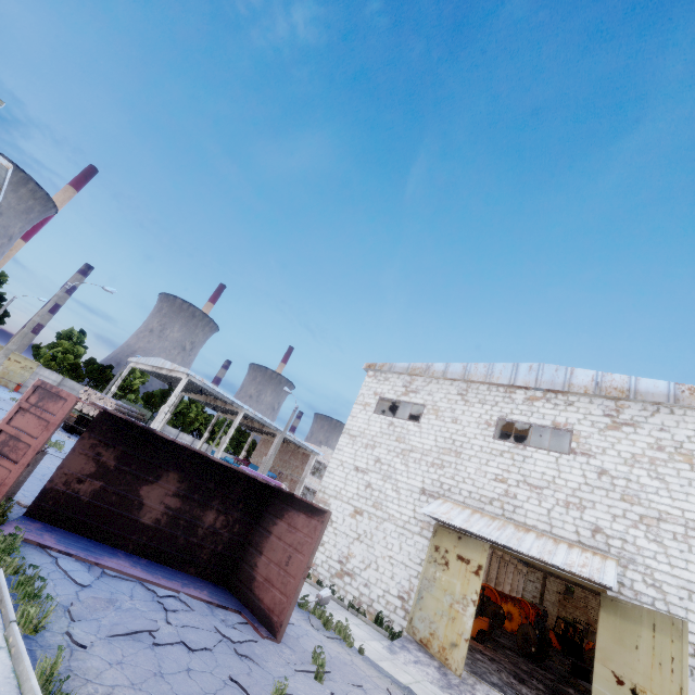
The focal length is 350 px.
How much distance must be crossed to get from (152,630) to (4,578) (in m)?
2.60

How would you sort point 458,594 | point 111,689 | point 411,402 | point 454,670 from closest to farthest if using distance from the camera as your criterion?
point 111,689
point 454,670
point 458,594
point 411,402

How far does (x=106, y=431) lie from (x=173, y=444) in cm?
174

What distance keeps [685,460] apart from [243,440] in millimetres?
68331

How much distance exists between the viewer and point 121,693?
481 cm

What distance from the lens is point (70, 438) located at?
81.3ft

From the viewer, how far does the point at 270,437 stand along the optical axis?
49844 millimetres

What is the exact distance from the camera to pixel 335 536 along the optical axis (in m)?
16.5

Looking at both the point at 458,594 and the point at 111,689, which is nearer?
the point at 111,689

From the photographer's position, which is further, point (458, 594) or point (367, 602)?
point (367, 602)

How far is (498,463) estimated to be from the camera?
14539 mm

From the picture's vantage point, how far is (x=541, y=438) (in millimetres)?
18453

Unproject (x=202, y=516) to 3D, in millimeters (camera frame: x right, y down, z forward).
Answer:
(-4247, 4947, 10180)

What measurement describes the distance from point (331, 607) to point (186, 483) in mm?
7954

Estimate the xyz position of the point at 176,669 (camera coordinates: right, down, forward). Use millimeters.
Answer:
(-2865, 5393, 5820)

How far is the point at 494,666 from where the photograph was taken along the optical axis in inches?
544

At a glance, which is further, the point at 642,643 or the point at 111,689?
the point at 642,643

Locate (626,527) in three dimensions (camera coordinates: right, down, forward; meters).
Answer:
(9.18, 5.92, 11.45)

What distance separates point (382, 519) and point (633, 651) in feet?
29.0

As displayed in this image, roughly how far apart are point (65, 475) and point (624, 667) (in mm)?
15728

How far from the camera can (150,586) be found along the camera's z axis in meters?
8.17

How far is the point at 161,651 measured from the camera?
20.1 ft

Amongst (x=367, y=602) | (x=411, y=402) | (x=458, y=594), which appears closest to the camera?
(x=458, y=594)
